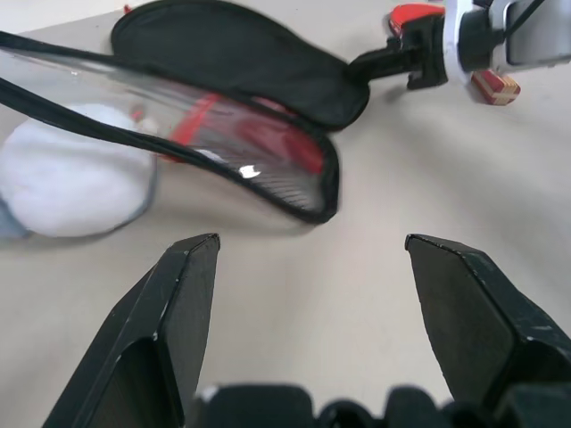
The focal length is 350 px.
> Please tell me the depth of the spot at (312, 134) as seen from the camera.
Looks like 0.287 meters.
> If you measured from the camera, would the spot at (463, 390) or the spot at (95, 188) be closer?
I'd say the spot at (463, 390).
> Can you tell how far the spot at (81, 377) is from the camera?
The spot at (81, 377) sits about 0.055 meters away.
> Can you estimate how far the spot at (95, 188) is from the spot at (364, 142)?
Roughly 0.214 meters.
